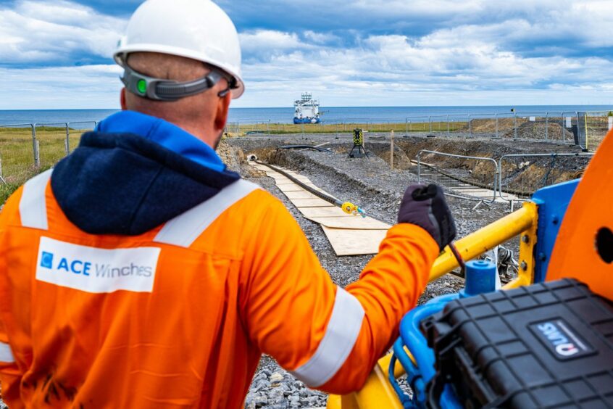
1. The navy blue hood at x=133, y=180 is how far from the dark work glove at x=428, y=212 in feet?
2.0 ft
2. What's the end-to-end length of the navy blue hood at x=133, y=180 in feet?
1.2 ft
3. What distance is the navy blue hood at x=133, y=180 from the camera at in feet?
5.4 ft
